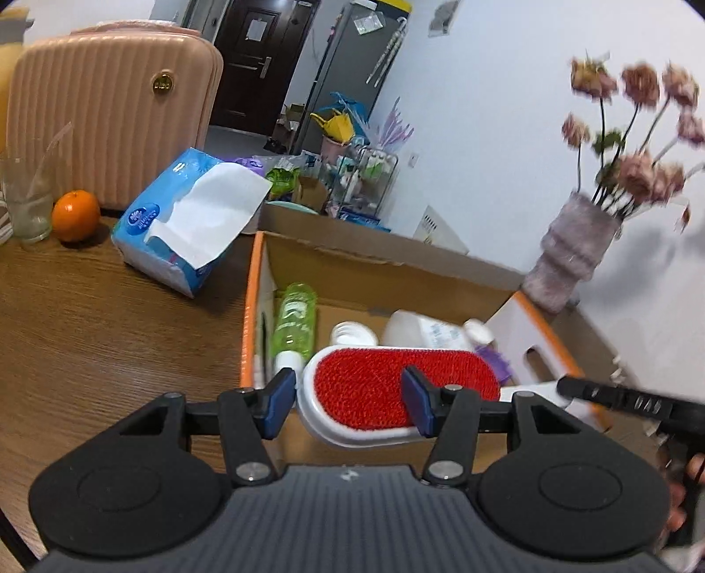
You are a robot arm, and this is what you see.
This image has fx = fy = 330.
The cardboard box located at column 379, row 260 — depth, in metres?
0.334
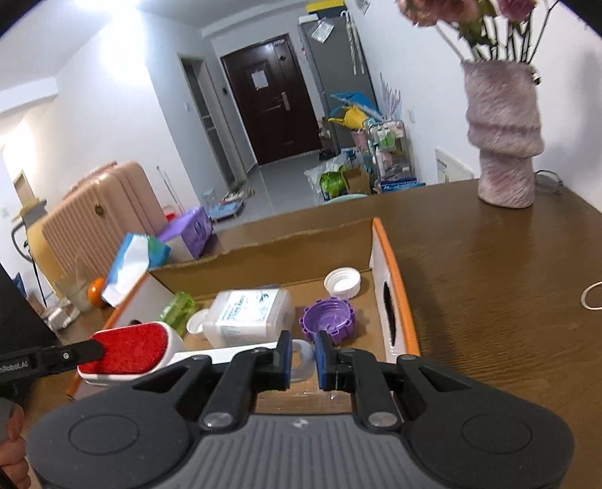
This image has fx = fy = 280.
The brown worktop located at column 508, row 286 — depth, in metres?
0.246
